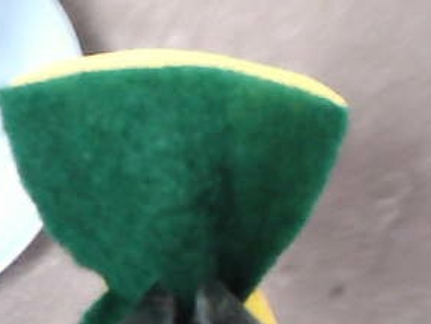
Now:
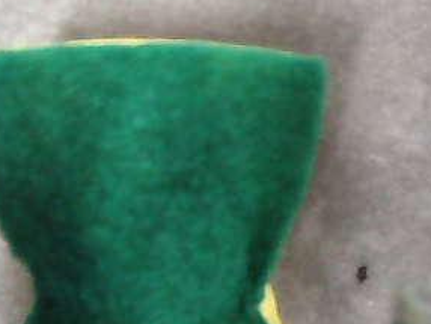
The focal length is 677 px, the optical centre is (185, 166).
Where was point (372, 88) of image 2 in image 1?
[344, 197]
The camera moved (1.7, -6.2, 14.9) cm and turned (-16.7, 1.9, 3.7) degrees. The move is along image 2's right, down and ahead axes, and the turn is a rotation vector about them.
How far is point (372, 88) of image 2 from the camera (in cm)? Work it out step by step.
Same point in image 1: (344, 197)
Lens distortion: small
Corrected for the turn = (344, 197) rotated by (16.7, -1.9, -3.7) degrees = (320, -13)
Shift in y = -13 - 88 = -101 px
Pixels from centre = -13 - 166 = -179 px
Depth = (focal length * move down - pixels from centre * move ahead) / shift = (677 * (-6.2) - (-179) * 14.9) / (-101) = (-4197.4 - (-2667.1)) / (-101) = -1530.3 / (-101) = 15.2 cm
